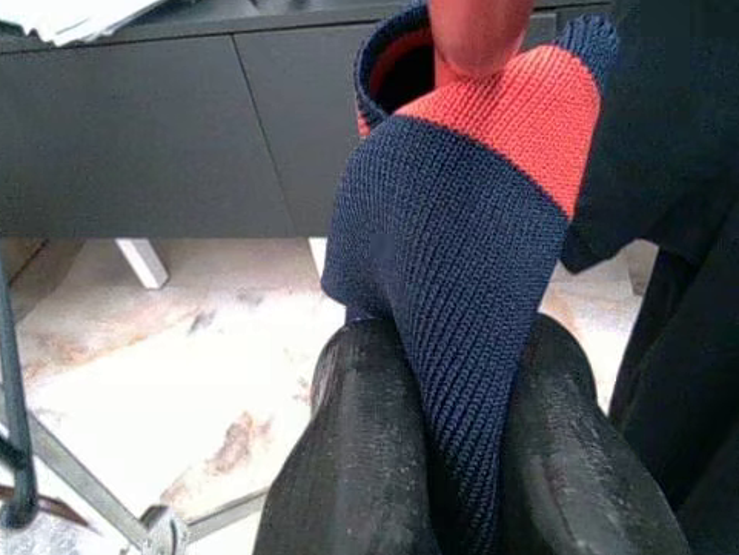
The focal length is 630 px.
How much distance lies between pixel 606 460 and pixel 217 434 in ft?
3.29

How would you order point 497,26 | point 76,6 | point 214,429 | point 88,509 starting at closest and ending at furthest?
point 497,26, point 88,509, point 76,6, point 214,429

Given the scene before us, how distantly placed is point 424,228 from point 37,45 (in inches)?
36.45

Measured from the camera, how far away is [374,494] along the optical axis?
0.06 metres

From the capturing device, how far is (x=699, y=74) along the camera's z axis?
29.6 cm

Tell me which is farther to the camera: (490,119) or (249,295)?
(249,295)

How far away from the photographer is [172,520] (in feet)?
1.92

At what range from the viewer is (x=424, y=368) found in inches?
2.69

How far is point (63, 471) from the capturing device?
0.46 metres

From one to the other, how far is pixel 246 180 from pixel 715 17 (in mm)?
724

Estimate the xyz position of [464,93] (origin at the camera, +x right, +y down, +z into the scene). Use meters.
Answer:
(0.011, -0.021, 0.069)

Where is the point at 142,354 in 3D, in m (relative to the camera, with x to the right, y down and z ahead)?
(-0.422, 0.144, 1.160)

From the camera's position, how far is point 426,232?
0.07 meters

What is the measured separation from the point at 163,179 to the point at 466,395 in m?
0.95

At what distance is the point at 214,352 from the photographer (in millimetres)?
1129

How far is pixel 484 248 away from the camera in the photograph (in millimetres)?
68

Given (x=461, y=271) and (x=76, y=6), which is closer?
(x=461, y=271)

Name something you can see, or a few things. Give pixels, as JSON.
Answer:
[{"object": "red band", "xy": [510, 116]}]
